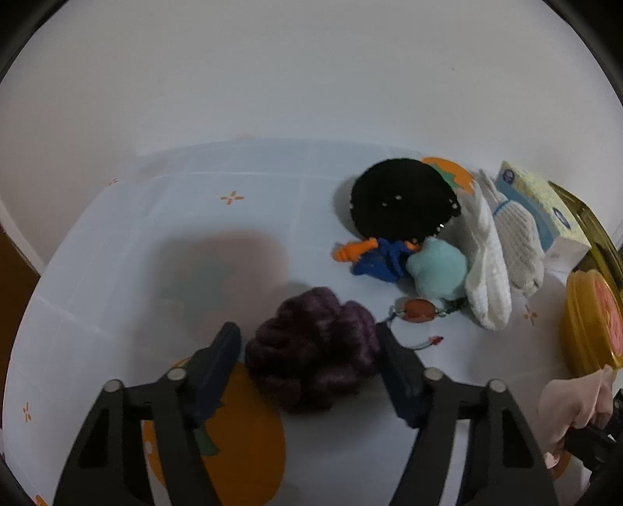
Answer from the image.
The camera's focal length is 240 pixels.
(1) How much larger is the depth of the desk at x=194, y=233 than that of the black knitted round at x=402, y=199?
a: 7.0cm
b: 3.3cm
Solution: b
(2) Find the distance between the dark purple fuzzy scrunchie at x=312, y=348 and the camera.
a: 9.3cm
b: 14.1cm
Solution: a
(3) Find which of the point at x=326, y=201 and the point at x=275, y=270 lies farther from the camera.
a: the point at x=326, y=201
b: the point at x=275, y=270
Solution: a
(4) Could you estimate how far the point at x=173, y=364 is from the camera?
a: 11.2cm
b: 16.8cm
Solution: a
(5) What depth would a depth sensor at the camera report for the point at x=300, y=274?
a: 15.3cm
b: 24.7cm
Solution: a
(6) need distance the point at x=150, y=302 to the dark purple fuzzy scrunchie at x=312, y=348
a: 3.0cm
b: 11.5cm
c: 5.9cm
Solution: b
